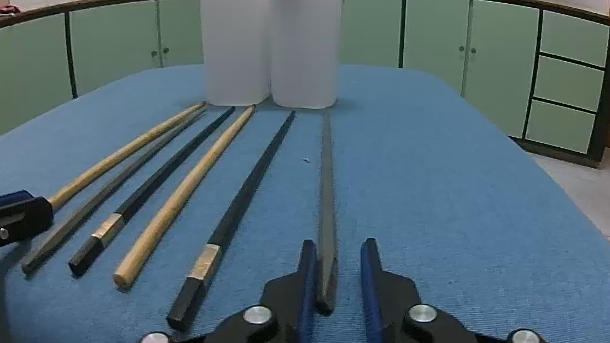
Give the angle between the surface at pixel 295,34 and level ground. ~88 deg
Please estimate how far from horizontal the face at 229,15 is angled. ~88 deg
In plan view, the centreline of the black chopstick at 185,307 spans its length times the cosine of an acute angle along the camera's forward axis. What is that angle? ~19 deg
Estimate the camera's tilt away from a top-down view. ~64 deg
